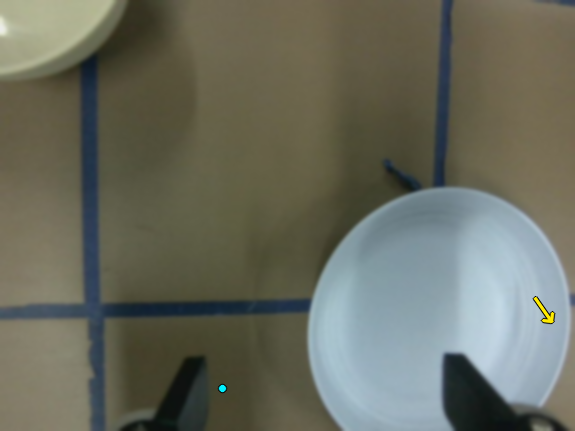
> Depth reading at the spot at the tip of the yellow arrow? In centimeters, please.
approximately 32.2 cm
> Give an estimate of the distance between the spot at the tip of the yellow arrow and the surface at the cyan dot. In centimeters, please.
approximately 25.2 cm
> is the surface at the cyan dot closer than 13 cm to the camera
no
